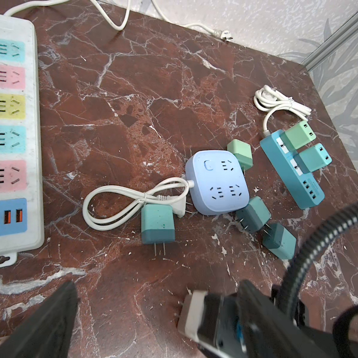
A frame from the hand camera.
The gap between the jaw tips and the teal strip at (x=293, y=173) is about 42.1 cm.
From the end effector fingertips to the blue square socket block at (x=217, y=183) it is 25.1 cm.
